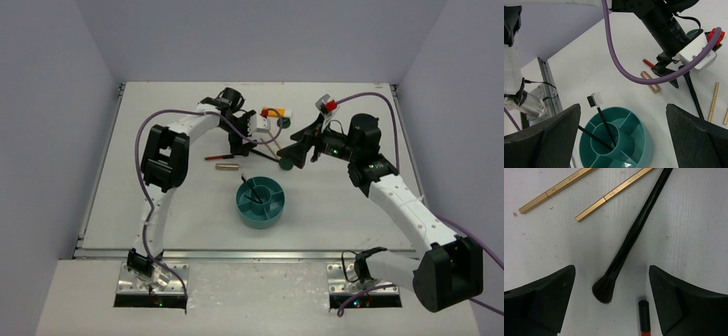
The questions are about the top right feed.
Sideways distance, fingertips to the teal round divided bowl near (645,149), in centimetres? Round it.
Roughly 4 cm to the right for the teal round divided bowl near (645,149).
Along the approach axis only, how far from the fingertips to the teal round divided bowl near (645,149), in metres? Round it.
It's 0.02 m.
